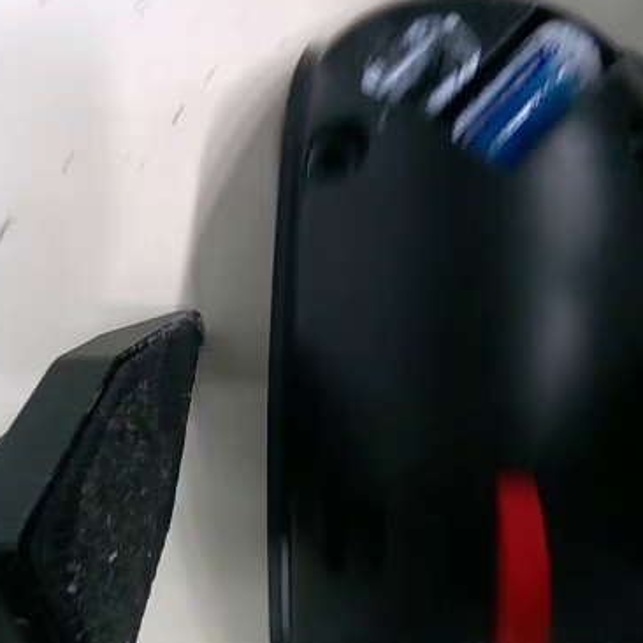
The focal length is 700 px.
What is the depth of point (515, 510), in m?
0.076
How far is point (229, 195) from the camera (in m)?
0.110
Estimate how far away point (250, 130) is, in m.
0.113
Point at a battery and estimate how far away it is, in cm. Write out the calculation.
Location: (524, 95)
Edges: (501, 69), (558, 121)
Apparent span = √((558 - 501)² + (121 - 69)²) = 77 px
True span ≈ 1.0 cm
Distance from the camera = focal length · true span / apparent span = 700 · 1.0 / 77 = 9.1 cm
